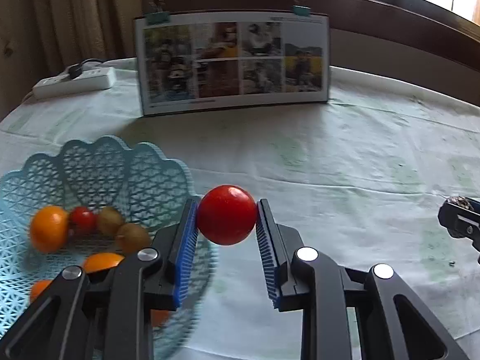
If a lidar swept both from the same distance, which of the clipped photo board located at (x=206, y=60) or the red tomato located at (x=226, y=216) would it hit with more beams?
=> The clipped photo board.
Would the red tomato located at (x=226, y=216) take up less room on the table than the clipped photo board located at (x=206, y=60)?
=> Yes.
